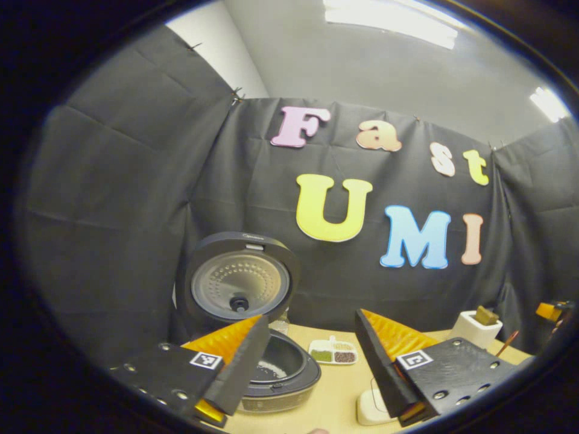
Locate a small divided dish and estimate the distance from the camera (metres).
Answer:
[333, 351], 0.499 metres

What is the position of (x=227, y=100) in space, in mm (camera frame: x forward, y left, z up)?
(1084, 471, 926)

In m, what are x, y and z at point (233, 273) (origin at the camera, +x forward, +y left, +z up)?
(0.370, 0.117, -0.130)

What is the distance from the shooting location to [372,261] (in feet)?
2.552

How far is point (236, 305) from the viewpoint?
374mm

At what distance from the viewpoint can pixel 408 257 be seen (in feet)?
2.450

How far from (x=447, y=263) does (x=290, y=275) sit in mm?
830

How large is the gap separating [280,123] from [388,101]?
1934 mm

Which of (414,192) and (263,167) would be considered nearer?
(414,192)

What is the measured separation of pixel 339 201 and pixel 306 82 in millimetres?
2478

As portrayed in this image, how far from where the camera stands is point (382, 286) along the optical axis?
745mm

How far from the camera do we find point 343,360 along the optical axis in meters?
0.437

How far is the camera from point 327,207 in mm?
876

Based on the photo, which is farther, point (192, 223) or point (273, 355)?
point (192, 223)

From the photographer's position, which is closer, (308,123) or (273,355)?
(273,355)

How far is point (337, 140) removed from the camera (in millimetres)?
944

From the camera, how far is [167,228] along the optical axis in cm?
78.2

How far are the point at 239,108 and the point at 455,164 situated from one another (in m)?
1.421
